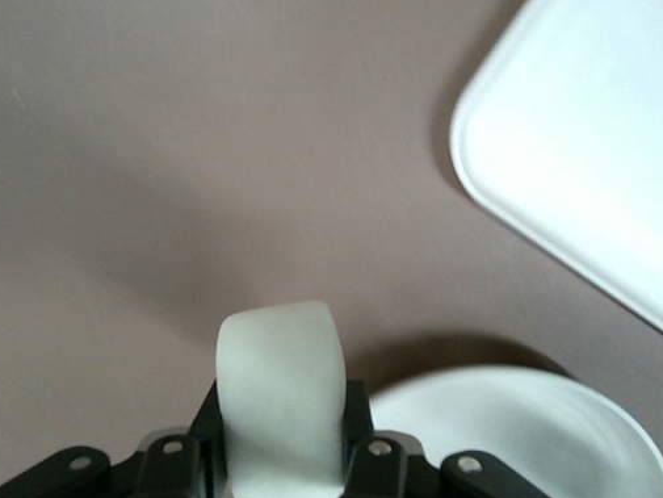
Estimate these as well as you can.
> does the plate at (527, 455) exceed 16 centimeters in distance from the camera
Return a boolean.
true
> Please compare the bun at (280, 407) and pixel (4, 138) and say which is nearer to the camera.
the bun at (280, 407)
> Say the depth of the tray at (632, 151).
around 21.5 centimeters
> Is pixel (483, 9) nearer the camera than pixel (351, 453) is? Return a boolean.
false
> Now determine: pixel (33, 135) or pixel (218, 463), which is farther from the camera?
pixel (33, 135)
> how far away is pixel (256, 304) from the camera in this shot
around 22.9 centimeters
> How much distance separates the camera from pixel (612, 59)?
around 20.5 centimeters
